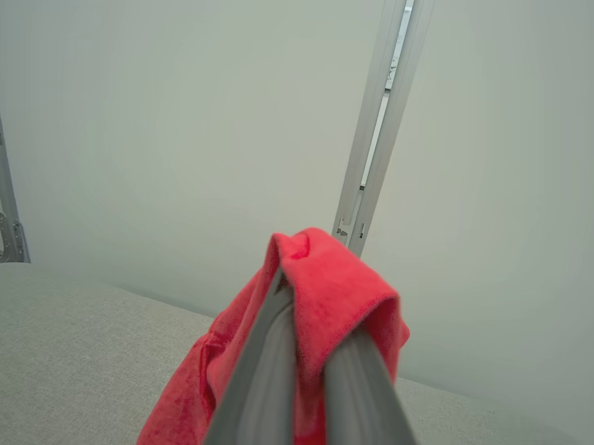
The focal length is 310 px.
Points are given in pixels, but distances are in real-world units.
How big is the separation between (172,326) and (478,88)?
65.7 cm

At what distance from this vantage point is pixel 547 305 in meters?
0.612

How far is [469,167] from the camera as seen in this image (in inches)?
22.64

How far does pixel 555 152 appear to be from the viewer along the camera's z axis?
527 millimetres

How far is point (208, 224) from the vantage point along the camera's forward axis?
76.1 centimetres

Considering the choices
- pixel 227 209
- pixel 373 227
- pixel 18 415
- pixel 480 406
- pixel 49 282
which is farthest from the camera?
pixel 227 209

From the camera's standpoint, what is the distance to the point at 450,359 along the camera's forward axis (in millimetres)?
713

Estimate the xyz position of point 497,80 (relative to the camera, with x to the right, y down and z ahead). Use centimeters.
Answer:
(34.9, -24.8, 51.7)

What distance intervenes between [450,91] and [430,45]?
3.50 inches

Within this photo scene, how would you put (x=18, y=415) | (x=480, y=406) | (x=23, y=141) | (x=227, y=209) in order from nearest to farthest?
1. (x=18, y=415)
2. (x=480, y=406)
3. (x=227, y=209)
4. (x=23, y=141)

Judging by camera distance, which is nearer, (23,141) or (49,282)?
(49,282)

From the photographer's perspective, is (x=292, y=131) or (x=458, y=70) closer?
(x=458, y=70)

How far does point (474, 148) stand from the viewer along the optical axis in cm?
56.3

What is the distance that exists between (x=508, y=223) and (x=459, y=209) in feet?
0.311

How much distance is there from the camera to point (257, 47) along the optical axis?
593mm

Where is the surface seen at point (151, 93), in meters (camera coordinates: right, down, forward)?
(-0.329, -0.293, 0.682)

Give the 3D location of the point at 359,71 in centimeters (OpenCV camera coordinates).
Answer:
(11.7, -28.4, 56.7)

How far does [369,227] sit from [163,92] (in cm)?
54.7

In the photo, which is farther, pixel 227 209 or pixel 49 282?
pixel 227 209

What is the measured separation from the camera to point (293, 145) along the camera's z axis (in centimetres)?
64.5

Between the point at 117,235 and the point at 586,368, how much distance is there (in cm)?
118.4

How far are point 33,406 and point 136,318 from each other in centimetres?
16.7

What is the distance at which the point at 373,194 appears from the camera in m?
0.642
